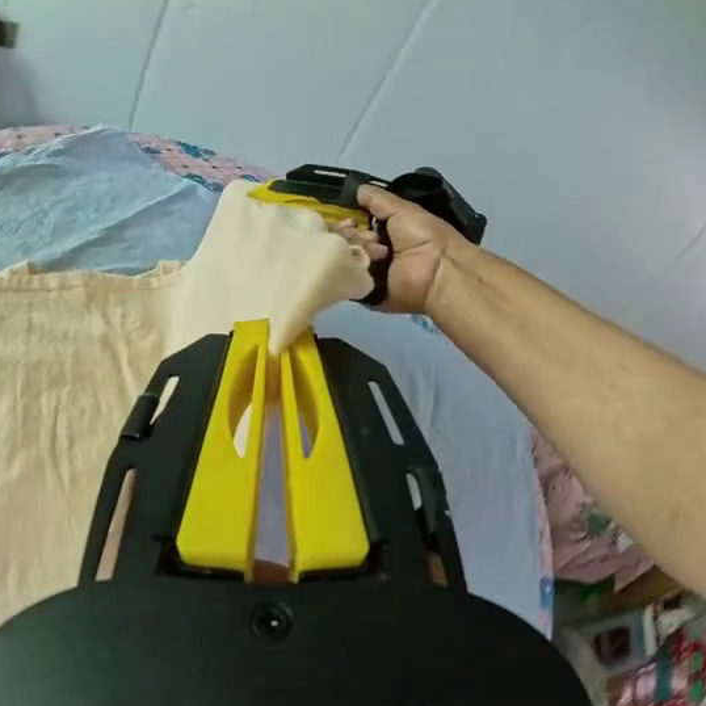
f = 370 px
- Which has the larger depth value, the surface at <340, 154> or the surface at <386, 34>?
- The surface at <340, 154>.
- Of the two, the surface at <519, 605> and the surface at <311, 553>, which is closest to the camera?
- The surface at <311, 553>.
- the surface at <326, 572> vs the surface at <297, 20>, which is further away
- The surface at <297, 20>.
- Quick one: depth of the surface at <84, 375>?
- 301 mm.
- Please compute the straight-line distance between the surface at <340, 154> and the surface at <519, 605>.
- 997 mm.
